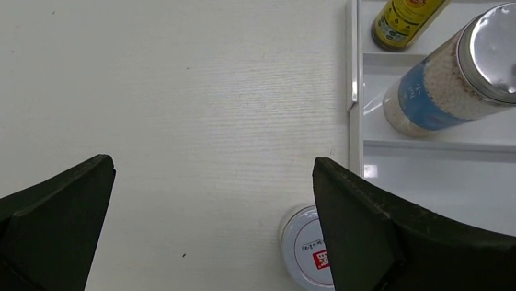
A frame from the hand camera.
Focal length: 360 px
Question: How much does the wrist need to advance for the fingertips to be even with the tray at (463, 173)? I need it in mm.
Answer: The tray at (463, 173) is 94 mm ahead.

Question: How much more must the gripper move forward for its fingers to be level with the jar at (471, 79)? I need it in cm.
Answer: 7 cm.

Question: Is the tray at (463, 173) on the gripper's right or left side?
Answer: Right, no doubt.

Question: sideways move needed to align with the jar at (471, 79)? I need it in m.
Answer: About 0.15 m to the right.

